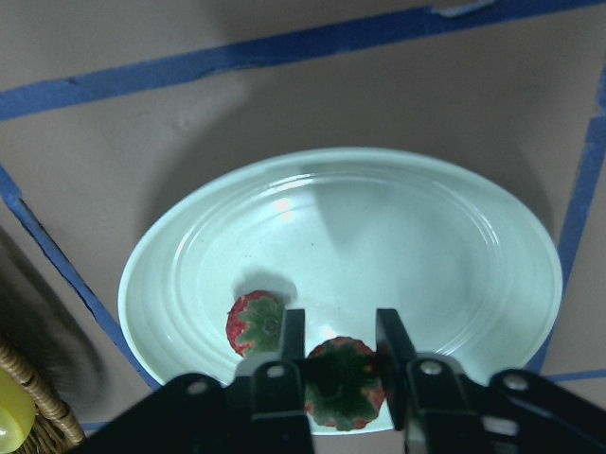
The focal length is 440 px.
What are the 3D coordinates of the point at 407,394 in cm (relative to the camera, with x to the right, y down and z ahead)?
(2.4, 4.2, 11.0)

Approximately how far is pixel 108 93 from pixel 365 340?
171 millimetres

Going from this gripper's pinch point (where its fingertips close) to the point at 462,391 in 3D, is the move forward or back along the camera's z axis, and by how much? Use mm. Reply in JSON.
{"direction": "back", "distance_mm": 58}

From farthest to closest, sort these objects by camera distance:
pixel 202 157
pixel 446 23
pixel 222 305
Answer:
pixel 222 305
pixel 202 157
pixel 446 23

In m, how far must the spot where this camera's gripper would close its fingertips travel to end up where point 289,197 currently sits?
0.06

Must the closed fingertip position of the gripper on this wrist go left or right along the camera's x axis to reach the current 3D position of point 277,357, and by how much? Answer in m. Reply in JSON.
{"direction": "left", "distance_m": 0.020}

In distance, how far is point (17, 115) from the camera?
0.16 m

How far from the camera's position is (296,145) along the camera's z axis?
16.8cm

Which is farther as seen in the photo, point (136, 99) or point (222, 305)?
point (222, 305)

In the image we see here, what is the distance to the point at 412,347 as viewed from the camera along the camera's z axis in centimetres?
12.5

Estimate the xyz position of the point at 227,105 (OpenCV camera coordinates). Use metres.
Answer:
(-0.029, -0.043, 0.157)

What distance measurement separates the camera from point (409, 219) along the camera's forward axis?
184mm

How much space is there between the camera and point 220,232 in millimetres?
184

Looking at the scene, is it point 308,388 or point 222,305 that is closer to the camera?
point 308,388

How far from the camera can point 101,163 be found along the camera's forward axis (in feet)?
0.57

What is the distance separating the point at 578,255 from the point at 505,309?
43mm

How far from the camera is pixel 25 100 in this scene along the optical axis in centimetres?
15.6

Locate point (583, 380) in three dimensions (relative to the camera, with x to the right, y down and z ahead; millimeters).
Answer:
(178, 101, 287)

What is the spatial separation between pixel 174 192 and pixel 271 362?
96 millimetres

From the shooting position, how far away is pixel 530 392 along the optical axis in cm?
10.0

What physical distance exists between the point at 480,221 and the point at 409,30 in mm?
81

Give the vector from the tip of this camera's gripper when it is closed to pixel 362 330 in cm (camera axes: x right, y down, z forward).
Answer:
(1.6, 1.7, 7.6)

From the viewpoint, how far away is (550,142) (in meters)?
0.17

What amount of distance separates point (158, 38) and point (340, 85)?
2.42 inches

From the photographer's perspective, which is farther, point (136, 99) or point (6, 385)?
point (6, 385)

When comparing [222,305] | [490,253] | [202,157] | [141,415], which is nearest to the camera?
[141,415]

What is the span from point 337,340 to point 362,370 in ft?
0.04
